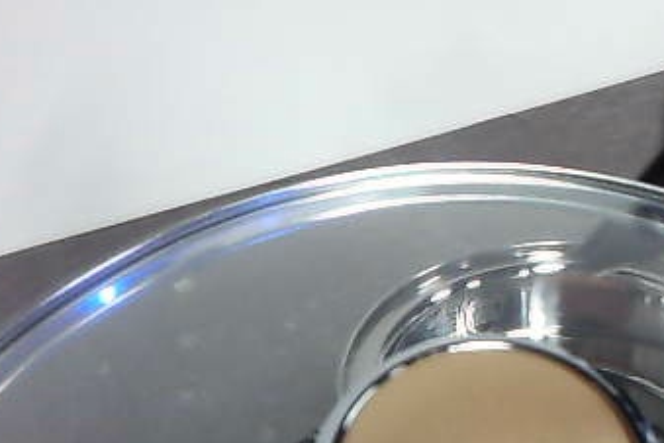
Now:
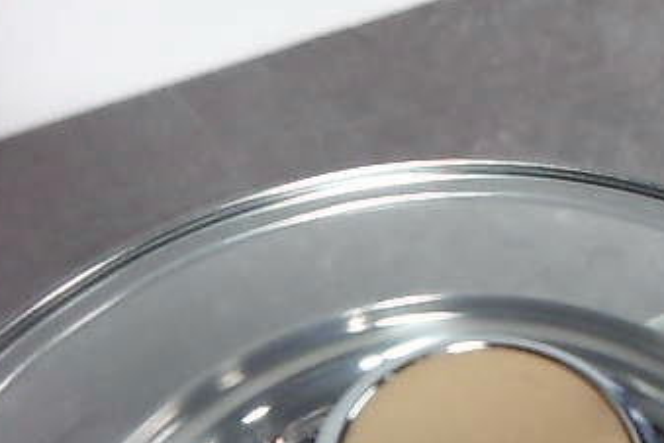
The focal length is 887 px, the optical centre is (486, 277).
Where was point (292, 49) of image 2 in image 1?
[470, 129]
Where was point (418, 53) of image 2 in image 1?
[559, 133]
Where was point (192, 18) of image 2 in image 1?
[405, 105]
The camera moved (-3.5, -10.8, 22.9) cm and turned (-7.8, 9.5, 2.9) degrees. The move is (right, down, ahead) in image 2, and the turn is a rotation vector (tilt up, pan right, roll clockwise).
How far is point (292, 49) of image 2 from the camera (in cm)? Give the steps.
In image 1: (470, 129)
Lens distortion: small
Without the rotation = (470, 129) rotated by (7.8, -9.5, -2.9) degrees = (307, 2)
Parallax in y = 2 - 49 = -47 px
Pixels from centre = 2 - 277 = -275 px
Depth = (focal length * move down - pixels from centre * move ahead) / parallax = (887 * (-10.8) - (-275) * 22.9) / (-47) = (-9579.6 - (-6297.5)) / (-47) = -3282.1 / (-47) = 69.8 cm
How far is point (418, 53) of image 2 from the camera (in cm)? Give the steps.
In image 1: (559, 133)
Lens distortion: small
Without the rotation = (559, 133) rotated by (7.8, -9.5, -2.9) degrees = (401, 5)
Parallax in y = 5 - 53 = -48 px
Pixels from centre = 5 - 277 = -272 px
Depth = (focal length * move down - pixels from centre * move ahead) / parallax = (887 * (-10.8) - (-272) * 22.9) / (-48) = (-9579.6 - (-6228.8)) / (-48) = -3350.8 / (-48) = 69.8 cm
